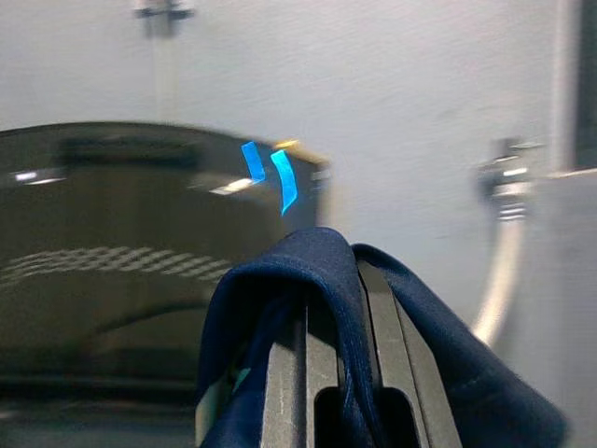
Work out how far the wall tap located at (508, 178) is from pixel (543, 252).
Roughly 109mm in a straight line.
Depth ordering question: the wall tap located at (508, 178) in front of pixel (374, 411) relative to the camera? Answer yes or no.
No.
i need the depth for pixel (93, 39)
Depth: 580mm.
How far away does pixel (327, 92) sit from the point where this was shot?
553mm or so.
Quick sanity check: pixel (466, 217) more than 220mm out from the camera? Answer yes or no.
Yes.
What depth does the camera see pixel (333, 297) at?
Maybe 73mm.
i need the depth for pixel (496, 173)
527mm.
Quick sanity check: pixel (543, 252) more than 330mm out from the camera? Answer yes or no.
Yes.
